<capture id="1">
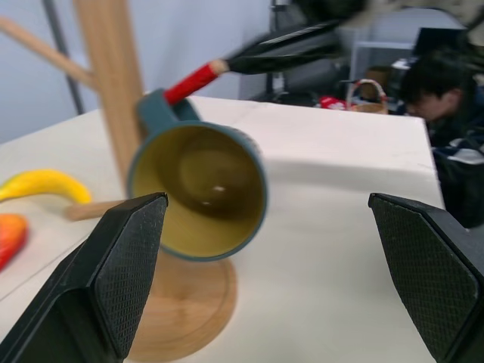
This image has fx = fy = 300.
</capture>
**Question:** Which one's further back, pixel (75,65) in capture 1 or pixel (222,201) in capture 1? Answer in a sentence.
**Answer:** Of pixel (75,65) in capture 1 and pixel (222,201) in capture 1, the more remote from the camera is pixel (222,201) in capture 1.

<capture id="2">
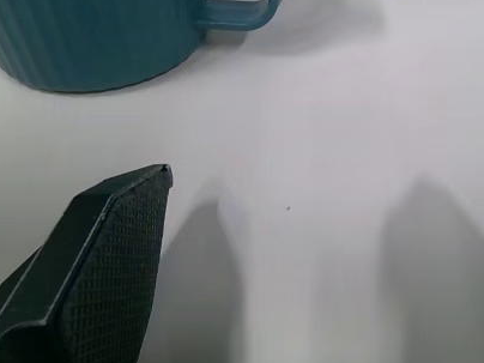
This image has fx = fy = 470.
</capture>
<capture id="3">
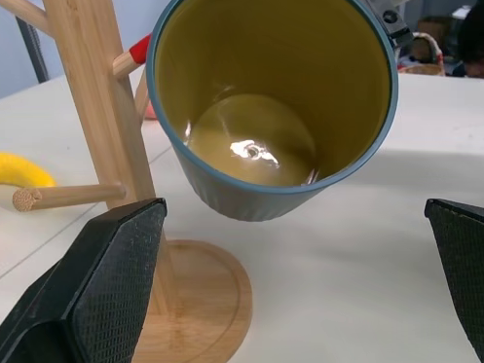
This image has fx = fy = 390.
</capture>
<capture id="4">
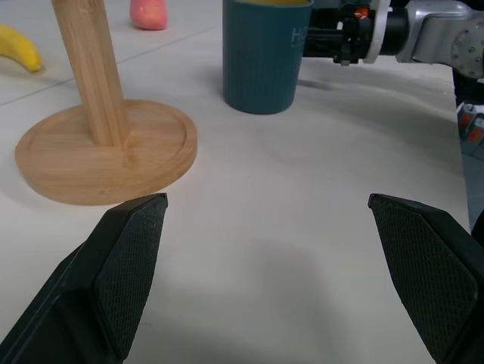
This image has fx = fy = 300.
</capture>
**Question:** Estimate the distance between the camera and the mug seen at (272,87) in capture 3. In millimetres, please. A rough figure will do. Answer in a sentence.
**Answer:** From the lens, the mug seen at (272,87) in capture 3 is about 184 mm away.

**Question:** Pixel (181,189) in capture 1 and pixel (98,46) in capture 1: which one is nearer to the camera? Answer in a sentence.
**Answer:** Comparing pixel (181,189) in capture 1 and pixel (98,46) in capture 1, the smaller distance from the camera belongs to pixel (98,46) in capture 1.

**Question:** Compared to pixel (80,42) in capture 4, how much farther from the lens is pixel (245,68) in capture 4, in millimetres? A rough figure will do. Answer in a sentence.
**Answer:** The additional distance from the camera to pixel (245,68) in capture 4, beyond pixel (80,42) in capture 4, is 91 mm.

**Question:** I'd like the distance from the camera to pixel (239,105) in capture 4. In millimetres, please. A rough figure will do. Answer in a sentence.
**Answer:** Looking through the camera, pixel (239,105) in capture 4 is about 292 mm away.

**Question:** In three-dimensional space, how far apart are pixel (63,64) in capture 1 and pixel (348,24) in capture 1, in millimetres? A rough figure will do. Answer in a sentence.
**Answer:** The vector from pixel (63,64) in capture 1 to pixel (348,24) in capture 1 has a length of 191 mm.

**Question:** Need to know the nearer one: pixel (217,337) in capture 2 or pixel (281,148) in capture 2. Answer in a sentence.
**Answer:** Of pixel (217,337) in capture 2 and pixel (281,148) in capture 2, the shallower in depth is pixel (217,337) in capture 2.

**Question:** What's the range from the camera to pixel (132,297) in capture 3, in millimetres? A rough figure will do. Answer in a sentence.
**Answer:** The camera sees pixel (132,297) in capture 3 at a depth of 80 mm.

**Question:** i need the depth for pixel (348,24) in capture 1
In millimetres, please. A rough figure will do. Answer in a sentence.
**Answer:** Pixel (348,24) in capture 1 is at a depth of 205 mm.

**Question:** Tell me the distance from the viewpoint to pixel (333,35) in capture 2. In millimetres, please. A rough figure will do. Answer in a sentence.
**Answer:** The picture puts pixel (333,35) in capture 2 at a depth of 173 mm.

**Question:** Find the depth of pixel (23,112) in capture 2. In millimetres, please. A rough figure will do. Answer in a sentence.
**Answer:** Seen from the camera, pixel (23,112) in capture 2 lies at a depth of 156 mm.

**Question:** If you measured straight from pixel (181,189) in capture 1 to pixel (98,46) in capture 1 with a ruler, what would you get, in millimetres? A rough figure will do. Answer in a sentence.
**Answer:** distance from pixel (181,189) in capture 1 to pixel (98,46) in capture 1 is roughly 105 mm

